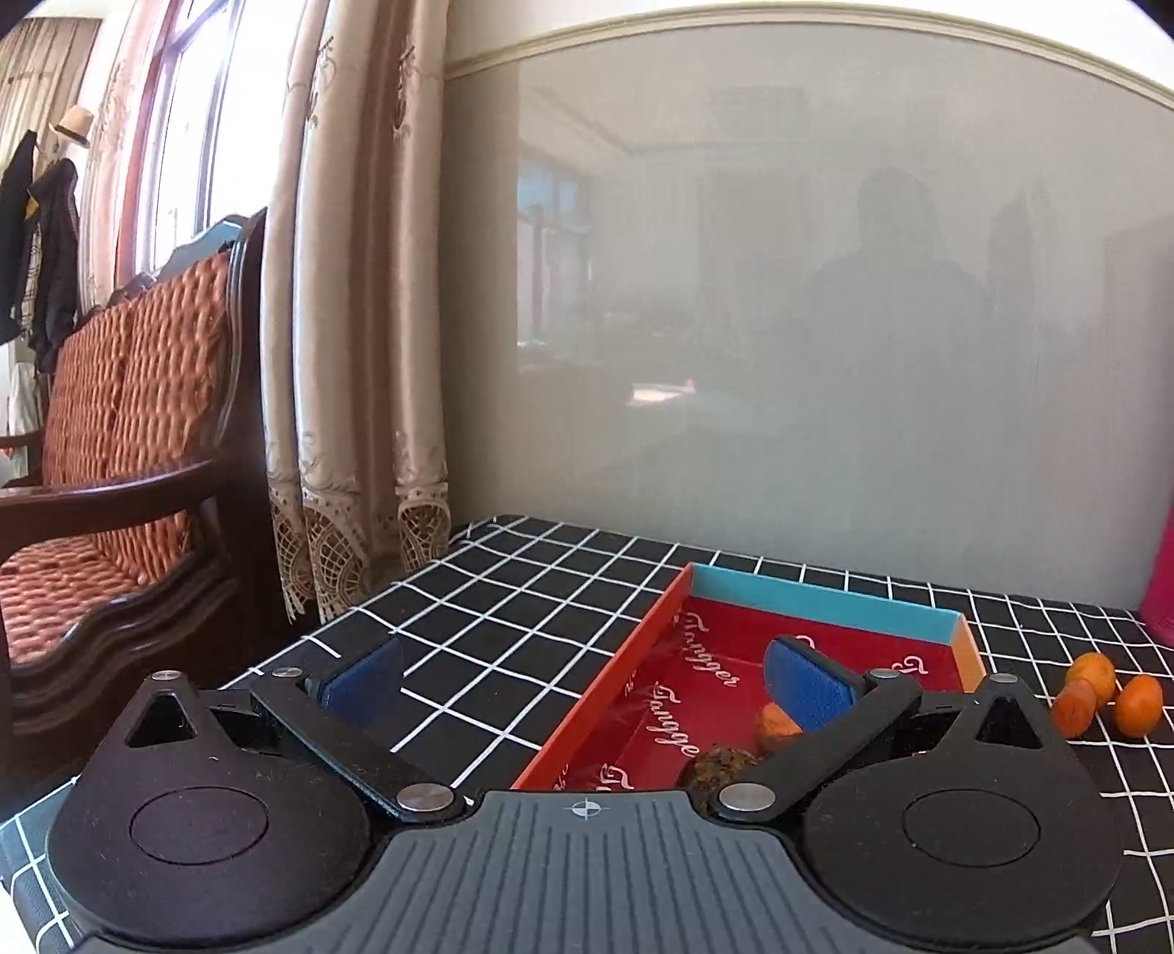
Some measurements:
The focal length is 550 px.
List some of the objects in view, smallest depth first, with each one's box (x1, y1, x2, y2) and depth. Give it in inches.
- dark brown round object: [677, 746, 762, 796]; 7.7 in
- orange fruit: [755, 702, 801, 755]; 8.6 in
- red box: [514, 565, 985, 790]; 11.5 in
- beige curtain: [262, 0, 450, 620]; 20.2 in

